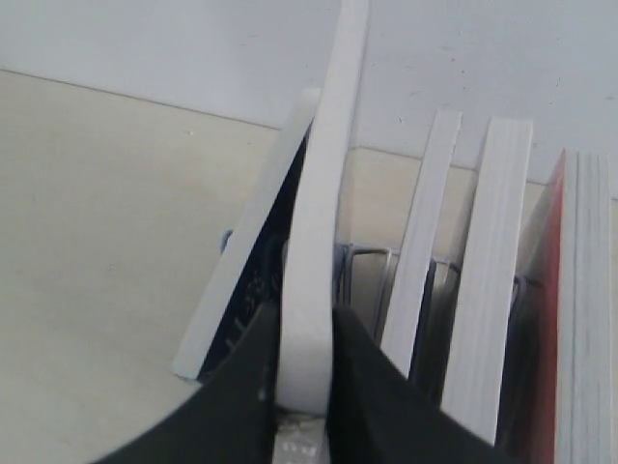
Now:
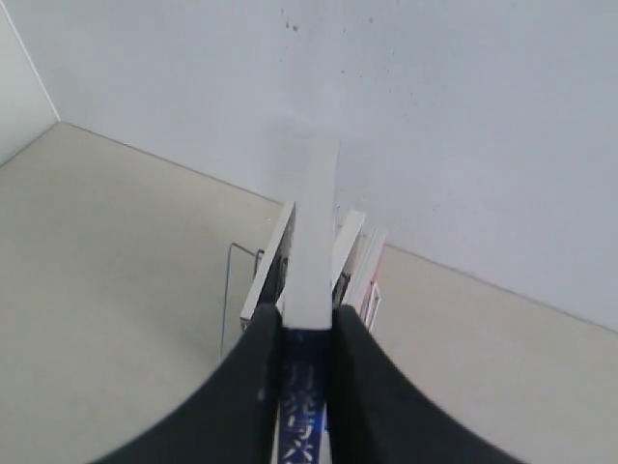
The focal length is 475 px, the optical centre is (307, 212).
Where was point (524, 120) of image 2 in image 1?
out of view
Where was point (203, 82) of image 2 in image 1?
out of view
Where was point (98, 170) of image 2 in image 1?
[20, 122]
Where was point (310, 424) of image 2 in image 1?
moved
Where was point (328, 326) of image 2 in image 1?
on the gripper
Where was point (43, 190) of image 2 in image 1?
out of view
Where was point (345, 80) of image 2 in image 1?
out of view
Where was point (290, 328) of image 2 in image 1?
moved
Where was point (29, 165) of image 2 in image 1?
out of view
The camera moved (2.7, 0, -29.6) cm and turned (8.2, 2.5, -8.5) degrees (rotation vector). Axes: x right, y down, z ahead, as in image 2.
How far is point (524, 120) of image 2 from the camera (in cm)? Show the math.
In image 1: out of view, so can't triangulate
Depth ≈ 48.3 cm
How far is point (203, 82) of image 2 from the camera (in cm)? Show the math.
In image 1: out of view, so can't triangulate
Depth ≈ 66.7 cm
